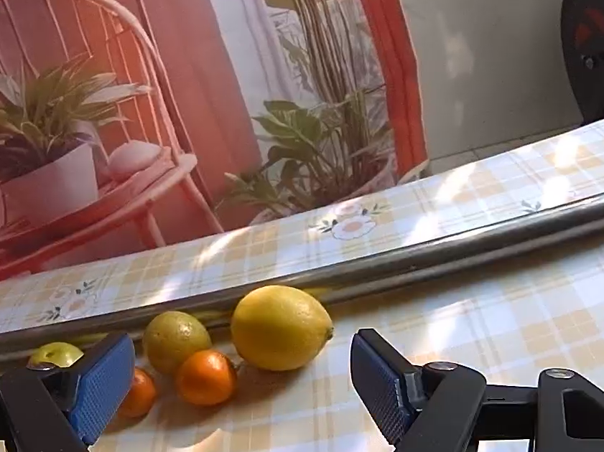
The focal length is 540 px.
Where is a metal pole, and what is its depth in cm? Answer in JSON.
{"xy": [373, 275], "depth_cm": 36.1}
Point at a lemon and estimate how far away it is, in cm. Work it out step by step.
Location: (281, 326)
Edges: (241, 300), (315, 355)
Apparent size = √((315 − 241)² + (355 − 300)²) = 92 px
Physical size ≈ 5.8 cm
Distance = focal length × physical size / apparent size = 540 × 5.8 / 92 = 34.0 cm
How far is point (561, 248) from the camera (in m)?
0.336
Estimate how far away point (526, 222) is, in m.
0.338
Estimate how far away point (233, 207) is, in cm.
90.1
